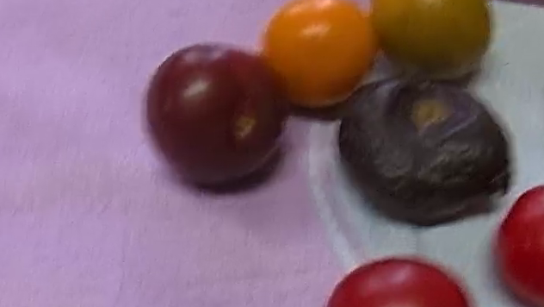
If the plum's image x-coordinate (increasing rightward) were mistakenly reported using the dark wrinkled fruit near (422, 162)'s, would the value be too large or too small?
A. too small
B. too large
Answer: B.
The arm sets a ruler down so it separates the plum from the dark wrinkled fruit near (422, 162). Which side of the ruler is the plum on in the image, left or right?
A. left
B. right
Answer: A.
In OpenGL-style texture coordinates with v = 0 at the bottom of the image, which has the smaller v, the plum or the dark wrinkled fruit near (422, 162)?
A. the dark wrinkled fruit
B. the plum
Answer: A.
